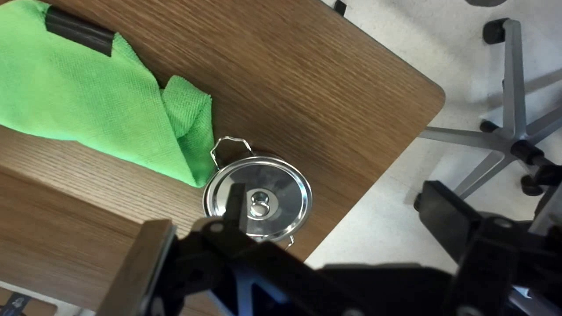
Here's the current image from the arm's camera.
Q: distance from camera to the pot at 231,141? Report lengths in cm. Answer in a sentence.
A: The camera is 30.7 centimeters from the pot at 231,141.
Q: is the lid at 283,186 closer than 20 centimeters to the camera
A: No
Q: What is the distance between the camera and the green cloth at 88,92? Report lengths in cm. Tell me briefly.
A: 25.9 centimeters from the camera.
Q: does the surface at 287,188 sit further than 20 centimeters away from the lens
A: Yes
Q: What margin of depth does the surface at 387,210 have over the surface at 419,13? Report lengths in cm. Answer in a sentence.
A: The surface at 387,210 is 31.4 centimeters farther back.
Q: Determine whether the surface at 98,301 is located at a distance greater than 71 centimeters from the camera.
A: No
Q: Okay, the surface at 88,55 versus the surface at 80,218: which one's closer to the camera? Tell me briefly.
A: Going with the surface at 88,55.
Q: depth of the surface at 107,191
Report lengths in cm. Tell me briefly.
A: About 32.8 centimeters.
